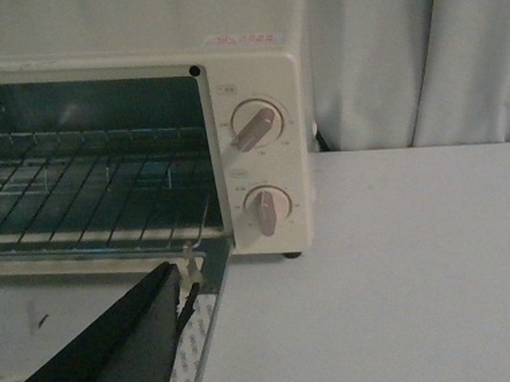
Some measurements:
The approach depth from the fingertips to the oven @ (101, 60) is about 26.6 centimeters.
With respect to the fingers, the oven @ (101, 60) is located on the left.
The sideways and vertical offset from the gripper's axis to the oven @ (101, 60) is 16.5 centimeters to the left and 6.1 centimeters down.
